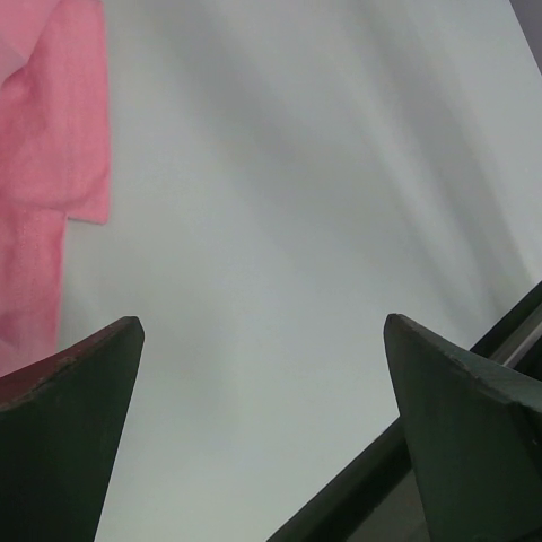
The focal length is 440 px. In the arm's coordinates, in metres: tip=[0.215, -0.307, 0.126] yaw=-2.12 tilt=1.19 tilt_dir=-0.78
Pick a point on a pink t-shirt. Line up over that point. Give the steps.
Pink t-shirt: at (14, 169)
Going straight down, the gripper lands at: (161, 342)
Error right in the picture: about -0.083 m
Error up in the picture: about 0.083 m
Picture right, in the arm's axes = (cos(yaw), sin(yaw)) = (cos(-2.12), sin(-2.12)) = (-0.522, -0.853)
Picture up, in the arm's axes = (-sin(yaw), cos(yaw)) = (0.853, -0.522)
Move = error right * picture right + error up * picture up = -0.083 * (-0.522, -0.853) + 0.083 * (0.853, -0.522) = (0.114, 0.027) m
New position = tip + move = (0.215, -0.307) + (0.114, 0.027) = (0.329, -0.280) m
Distance to move = sqrt(0.114^2 + 0.027^2) = 0.117 m
Lined up before moving (within 0.02 m)? 0.117 >= 0.02, so no
